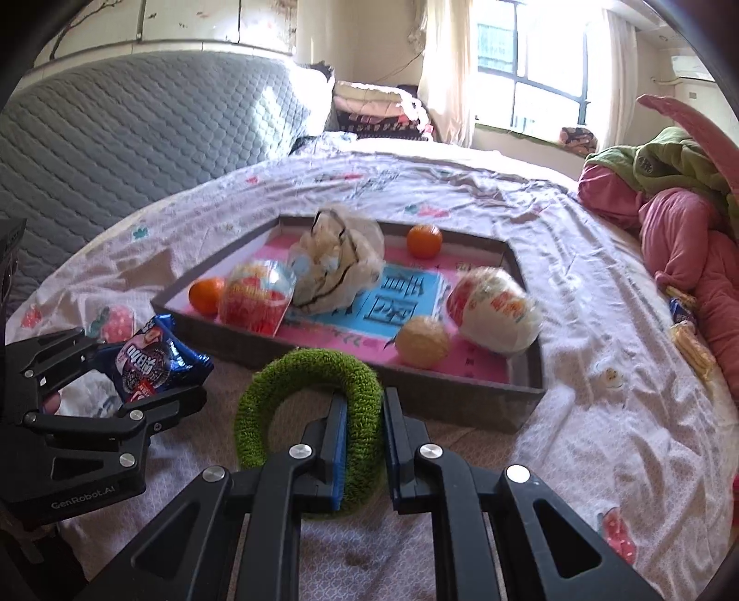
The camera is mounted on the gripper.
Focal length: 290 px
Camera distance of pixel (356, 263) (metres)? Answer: 0.216 metres or so.
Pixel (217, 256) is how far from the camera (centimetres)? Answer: Roughly 27.4 centimetres.
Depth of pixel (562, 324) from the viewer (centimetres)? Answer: Pixel (562, 324) sits about 22.0 centimetres away.
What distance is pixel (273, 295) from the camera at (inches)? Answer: Maybe 7.3 inches.
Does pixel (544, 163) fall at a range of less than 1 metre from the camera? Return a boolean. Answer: false
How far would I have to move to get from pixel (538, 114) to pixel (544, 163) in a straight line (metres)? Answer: Somewhere around 0.968 metres.
